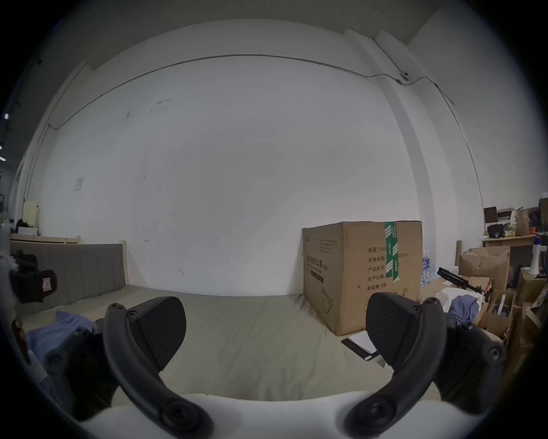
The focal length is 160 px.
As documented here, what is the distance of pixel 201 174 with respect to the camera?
117.4cm

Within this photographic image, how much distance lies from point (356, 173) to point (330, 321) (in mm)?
1242

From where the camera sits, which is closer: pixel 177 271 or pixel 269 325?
pixel 269 325

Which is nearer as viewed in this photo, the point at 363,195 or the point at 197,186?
the point at 197,186

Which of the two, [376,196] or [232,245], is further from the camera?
[376,196]

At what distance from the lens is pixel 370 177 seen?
53.05 inches

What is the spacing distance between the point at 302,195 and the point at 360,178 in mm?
603

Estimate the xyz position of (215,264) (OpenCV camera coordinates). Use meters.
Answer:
(-0.427, 0.328, 1.115)

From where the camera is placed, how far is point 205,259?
1112 mm

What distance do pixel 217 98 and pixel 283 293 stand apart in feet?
6.20

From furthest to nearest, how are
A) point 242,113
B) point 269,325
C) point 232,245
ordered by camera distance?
1. point 242,113
2. point 232,245
3. point 269,325

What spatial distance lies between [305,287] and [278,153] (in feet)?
3.48

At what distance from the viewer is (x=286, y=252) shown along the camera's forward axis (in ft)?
3.88

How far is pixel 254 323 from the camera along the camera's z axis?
2.308 ft

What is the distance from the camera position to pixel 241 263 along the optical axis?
113.8cm

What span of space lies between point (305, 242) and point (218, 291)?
746mm

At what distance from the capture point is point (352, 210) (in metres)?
1.28

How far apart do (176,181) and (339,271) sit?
1.30m

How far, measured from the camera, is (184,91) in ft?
4.07

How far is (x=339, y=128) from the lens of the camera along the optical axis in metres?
1.36

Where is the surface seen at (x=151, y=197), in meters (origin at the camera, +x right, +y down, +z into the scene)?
(-1.030, -0.189, 1.104)

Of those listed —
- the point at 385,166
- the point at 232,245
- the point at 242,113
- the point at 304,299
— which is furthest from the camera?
the point at 385,166

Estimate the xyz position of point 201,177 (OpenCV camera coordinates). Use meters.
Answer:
(-0.573, -0.335, 1.171)
